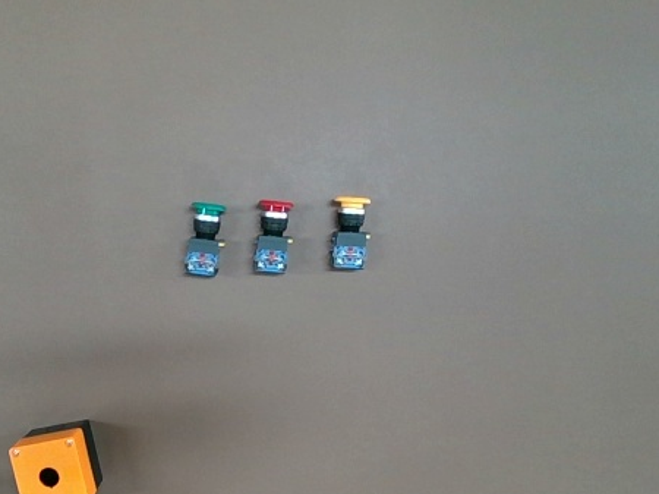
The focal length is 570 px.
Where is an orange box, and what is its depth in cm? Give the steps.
Position in the image: (56, 462)
Edges: (15, 477), (97, 459)
Apparent size = sqrt((97 - 15)^2 + (477 - 459)^2) = 84 px
Physical size ≈ 8.7 cm
Distance from the camera = focal length * physical size / apparent size = 570 * 8.7 / 84 = 59.0 cm
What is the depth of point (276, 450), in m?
0.668
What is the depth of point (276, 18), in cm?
61.0
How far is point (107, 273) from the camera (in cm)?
64.2
